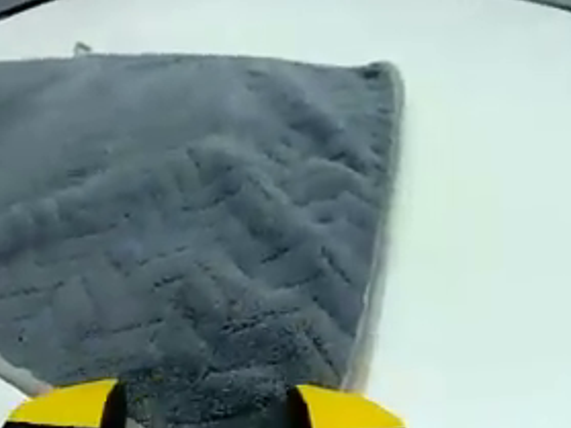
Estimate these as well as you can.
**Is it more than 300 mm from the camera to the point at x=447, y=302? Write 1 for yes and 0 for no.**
0

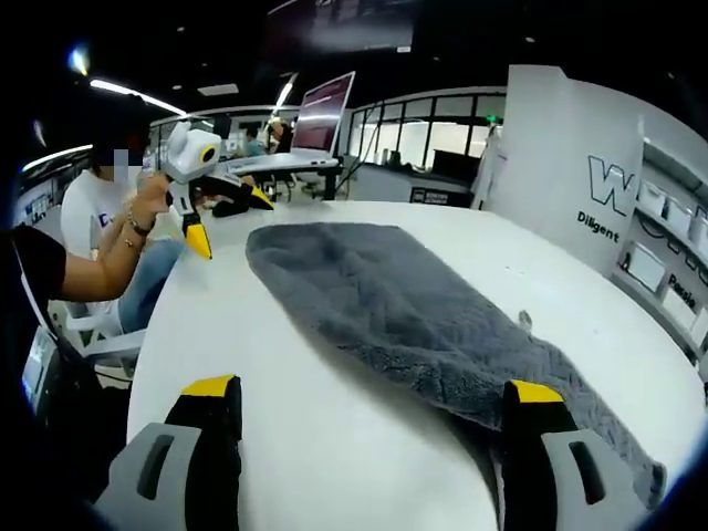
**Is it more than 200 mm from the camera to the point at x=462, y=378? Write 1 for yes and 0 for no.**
0

